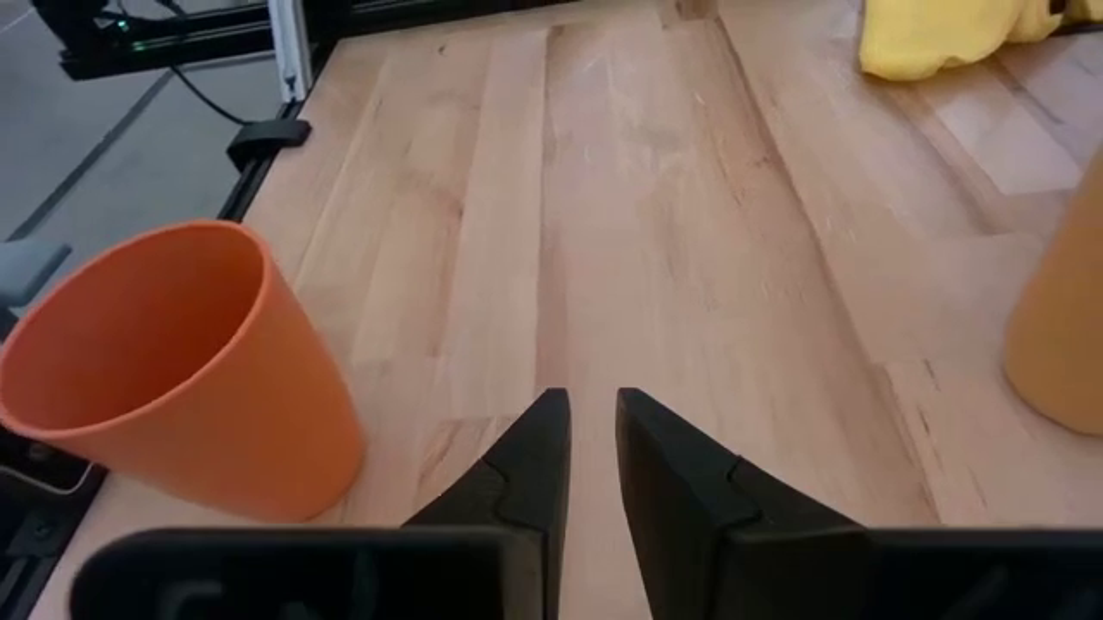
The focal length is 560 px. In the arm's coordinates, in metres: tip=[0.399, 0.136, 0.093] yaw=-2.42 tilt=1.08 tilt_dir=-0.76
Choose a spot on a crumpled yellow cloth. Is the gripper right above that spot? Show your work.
Crumpled yellow cloth: pixel (957, 35)
Going straight down, the gripper lands at: (625, 572)
Error right in the picture ≈ 0.226 m
Error up in the picture ≈ 0.294 m
Picture right, in the arm's axes = (cos(yaw), sin(yaw)) = (cos(-2.42), sin(-2.42)) = (-0.751, -0.661)
Picture up, in the arm's axes = (-sin(yaw), cos(yaw)) = (0.661, -0.751)
Move = error right · picture right + error up · picture up = 0.226 · (-0.751, -0.661) + 0.294 · (0.661, -0.751) = (0.025, -0.370) m
Goal = tip + move = (0.399, 0.136) + (0.025, -0.370) = (0.424, -0.234) m
Distance to move = √(0.025² + (-0.370)²) = 0.371 m
Lined up (within 0.02 m)? 0.371 ≥ 0.02, so no
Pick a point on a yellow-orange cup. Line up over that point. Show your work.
Yellow-orange cup: pixel (1060, 336)
Going straight down, the gripper lands at: (625, 572)
Error right in the picture ≈ 0.144 m
Error up in the picture ≈ 0.055 m
Picture right, in the arm's axes = (cos(yaw), sin(yaw)) = (cos(-2.42), sin(-2.42)) = (-0.751, -0.661)
Picture up, in the arm's axes = (-sin(yaw), cos(yaw)) = (0.661, -0.751)
Move = error right · picture right + error up · picture up = 0.144 · (-0.751, -0.661) + 0.055 · (0.661, -0.751) = (-0.072, -0.136) m
Goal = tip + move = (0.399, 0.136) + (-0.072, -0.136) = (0.327, 0.000) m
Distance to move = √((-0.072)² + (-0.136)²) = 0.154 m
Already lined up (within 0.02 m)? 0.154 ≥ 0.02, so no
